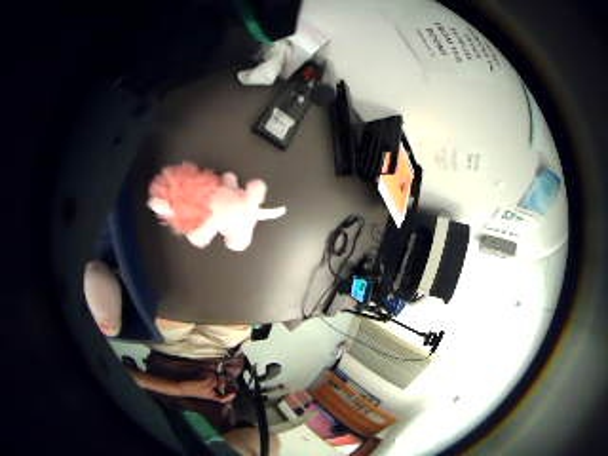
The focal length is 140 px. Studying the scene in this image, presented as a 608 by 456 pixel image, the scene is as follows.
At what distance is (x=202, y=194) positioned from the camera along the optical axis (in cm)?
15.2

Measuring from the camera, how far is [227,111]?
0.205 metres

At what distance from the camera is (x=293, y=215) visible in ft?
1.116

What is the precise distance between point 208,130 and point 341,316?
2.657 meters

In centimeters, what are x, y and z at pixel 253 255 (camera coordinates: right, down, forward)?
(-11.9, 7.8, 29.4)

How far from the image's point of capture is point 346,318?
7.128 ft

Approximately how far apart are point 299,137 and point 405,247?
93.6 cm

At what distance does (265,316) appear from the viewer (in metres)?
0.337

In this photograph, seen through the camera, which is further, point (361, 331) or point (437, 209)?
point (361, 331)

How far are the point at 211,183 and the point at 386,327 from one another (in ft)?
9.809

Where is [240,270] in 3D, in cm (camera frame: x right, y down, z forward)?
(-14.6, 11.0, 28.0)

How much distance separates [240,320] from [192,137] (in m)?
0.414

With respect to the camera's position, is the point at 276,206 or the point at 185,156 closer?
the point at 185,156

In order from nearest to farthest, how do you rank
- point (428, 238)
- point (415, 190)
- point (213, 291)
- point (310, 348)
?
point (213, 291)
point (415, 190)
point (428, 238)
point (310, 348)

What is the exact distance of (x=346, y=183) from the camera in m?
0.435

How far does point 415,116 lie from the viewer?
31.3 cm

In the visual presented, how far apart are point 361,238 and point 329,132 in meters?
0.402

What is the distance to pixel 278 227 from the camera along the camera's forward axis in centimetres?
32.1

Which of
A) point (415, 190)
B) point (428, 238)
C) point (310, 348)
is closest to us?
point (415, 190)

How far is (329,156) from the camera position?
1.235 ft

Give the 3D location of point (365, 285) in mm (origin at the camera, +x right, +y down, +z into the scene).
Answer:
(213, 247, 482)

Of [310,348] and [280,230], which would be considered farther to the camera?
[310,348]

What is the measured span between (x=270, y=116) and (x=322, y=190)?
0.720 feet
